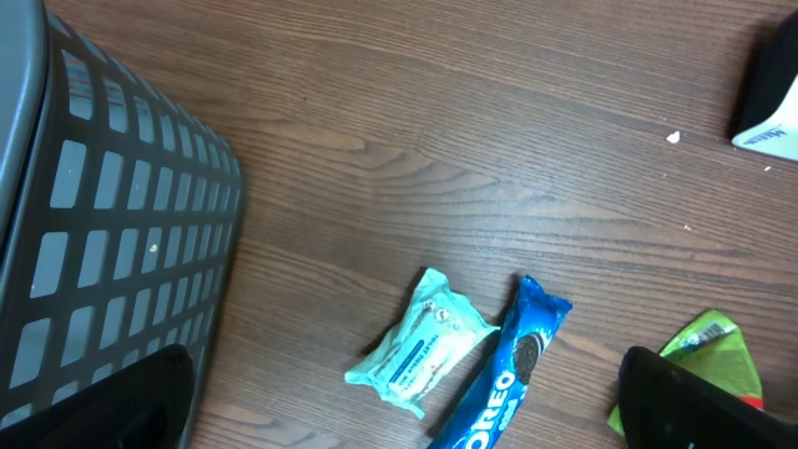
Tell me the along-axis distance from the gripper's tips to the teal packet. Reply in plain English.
The fingertips would draw even with the teal packet after a forward move of 21.0 centimeters.

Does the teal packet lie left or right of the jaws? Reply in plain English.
Relative to my fingers, the teal packet is on my right.

